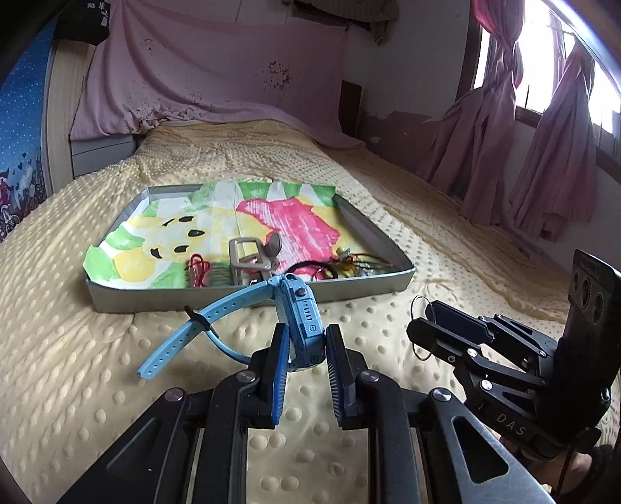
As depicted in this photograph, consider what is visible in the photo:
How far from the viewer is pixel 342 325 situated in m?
0.216

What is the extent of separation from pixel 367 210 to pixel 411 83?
4.186ft

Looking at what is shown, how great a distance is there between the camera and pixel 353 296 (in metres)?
0.245

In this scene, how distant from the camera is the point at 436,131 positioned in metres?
0.928

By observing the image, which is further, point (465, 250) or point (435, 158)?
point (435, 158)

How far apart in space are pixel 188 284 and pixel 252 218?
17.0cm

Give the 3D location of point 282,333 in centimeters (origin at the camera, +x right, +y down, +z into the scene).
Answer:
(-1.2, 3.1, 11.3)

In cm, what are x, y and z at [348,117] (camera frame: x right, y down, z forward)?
(31.2, -113.9, 150.4)

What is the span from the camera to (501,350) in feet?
0.431

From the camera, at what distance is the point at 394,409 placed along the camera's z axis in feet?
0.204

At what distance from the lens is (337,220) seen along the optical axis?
402 millimetres

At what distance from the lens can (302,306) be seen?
12.5cm

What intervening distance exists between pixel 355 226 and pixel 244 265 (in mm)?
236

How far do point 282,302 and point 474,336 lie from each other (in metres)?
0.141

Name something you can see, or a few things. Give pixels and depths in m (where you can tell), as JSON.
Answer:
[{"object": "blue watch", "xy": [300, 317], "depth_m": 0.120}, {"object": "red cord", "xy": [197, 267]}, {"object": "grey tray", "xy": [349, 288], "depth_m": 0.233}]

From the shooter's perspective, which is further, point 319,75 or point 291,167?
point 319,75

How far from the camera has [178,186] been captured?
13.25 inches

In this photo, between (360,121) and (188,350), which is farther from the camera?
(360,121)
